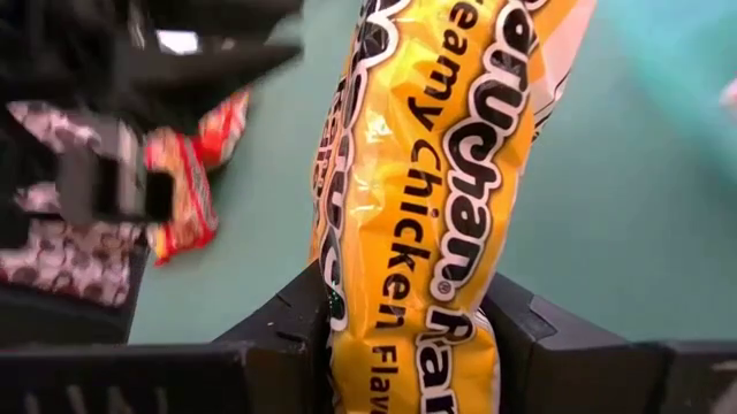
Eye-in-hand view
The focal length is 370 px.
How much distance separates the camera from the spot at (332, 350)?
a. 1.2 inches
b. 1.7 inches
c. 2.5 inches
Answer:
c.
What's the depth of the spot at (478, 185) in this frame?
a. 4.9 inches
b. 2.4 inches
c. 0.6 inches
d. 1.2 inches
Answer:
b.
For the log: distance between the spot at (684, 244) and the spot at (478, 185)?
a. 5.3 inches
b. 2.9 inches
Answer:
a.
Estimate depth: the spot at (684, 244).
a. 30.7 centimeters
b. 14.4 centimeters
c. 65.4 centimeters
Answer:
b.
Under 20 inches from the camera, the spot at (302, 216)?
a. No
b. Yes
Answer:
b.
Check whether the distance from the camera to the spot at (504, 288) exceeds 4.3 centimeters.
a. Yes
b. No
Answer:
a.
